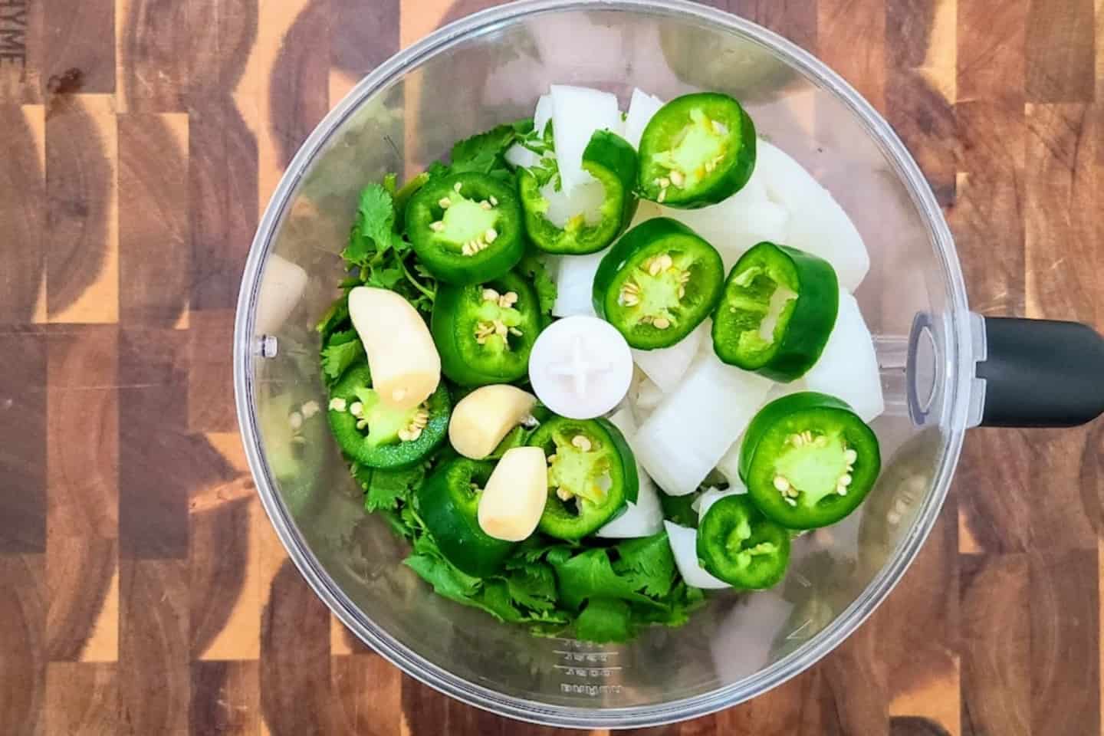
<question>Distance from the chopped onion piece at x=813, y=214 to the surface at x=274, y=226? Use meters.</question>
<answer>Roughly 0.127 m.</answer>
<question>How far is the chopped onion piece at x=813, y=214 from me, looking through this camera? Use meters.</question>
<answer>Roughly 0.377 m.</answer>
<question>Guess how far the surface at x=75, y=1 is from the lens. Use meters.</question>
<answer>Roughly 0.404 m.</answer>
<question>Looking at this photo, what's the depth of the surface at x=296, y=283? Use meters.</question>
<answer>Roughly 0.382 m.</answer>
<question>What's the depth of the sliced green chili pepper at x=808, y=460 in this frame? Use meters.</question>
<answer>Roughly 0.355 m.</answer>
